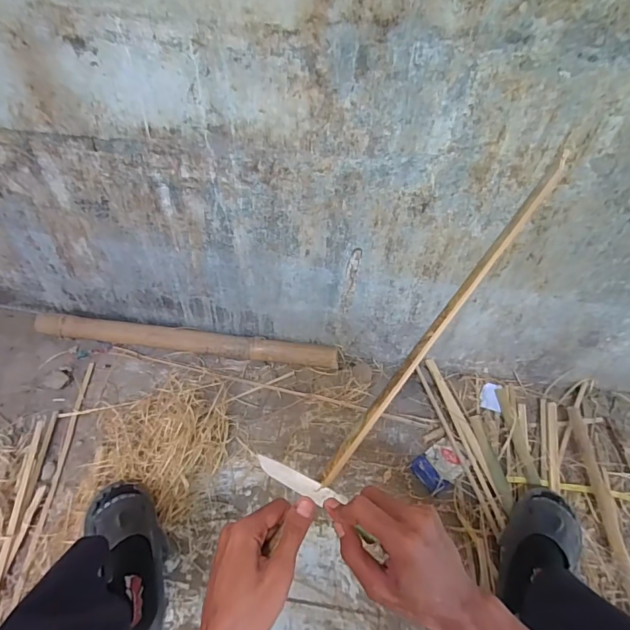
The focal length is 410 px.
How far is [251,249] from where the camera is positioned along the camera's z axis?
963 millimetres

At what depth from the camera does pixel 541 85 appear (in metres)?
0.63

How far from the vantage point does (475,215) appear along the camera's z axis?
81.5 cm

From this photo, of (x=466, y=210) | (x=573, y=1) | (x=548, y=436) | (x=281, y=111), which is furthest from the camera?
(x=548, y=436)

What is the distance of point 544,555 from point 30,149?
4.258 ft

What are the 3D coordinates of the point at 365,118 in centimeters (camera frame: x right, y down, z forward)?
(8.8, -33.9, 70.6)

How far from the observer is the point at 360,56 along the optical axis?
0.64 meters

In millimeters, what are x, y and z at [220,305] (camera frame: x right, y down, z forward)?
(-261, -27, 1130)

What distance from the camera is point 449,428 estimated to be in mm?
1047

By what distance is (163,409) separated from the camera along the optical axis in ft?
3.23

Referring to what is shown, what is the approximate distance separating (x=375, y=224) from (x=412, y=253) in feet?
0.37

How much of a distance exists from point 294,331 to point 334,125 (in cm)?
60.0

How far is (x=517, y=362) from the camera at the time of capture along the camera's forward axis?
1150 mm

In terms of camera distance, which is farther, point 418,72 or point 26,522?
point 26,522

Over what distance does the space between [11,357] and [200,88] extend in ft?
3.22

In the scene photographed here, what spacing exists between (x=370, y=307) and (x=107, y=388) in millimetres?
747

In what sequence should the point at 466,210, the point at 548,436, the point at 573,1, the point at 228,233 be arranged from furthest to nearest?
the point at 548,436
the point at 228,233
the point at 466,210
the point at 573,1

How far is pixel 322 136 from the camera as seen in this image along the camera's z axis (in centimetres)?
74.1

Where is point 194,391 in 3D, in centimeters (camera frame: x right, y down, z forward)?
(-30.8, 19.7, 104.6)

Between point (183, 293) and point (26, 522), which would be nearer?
point (26, 522)

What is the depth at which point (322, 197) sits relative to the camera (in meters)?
0.83

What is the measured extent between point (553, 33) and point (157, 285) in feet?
3.24
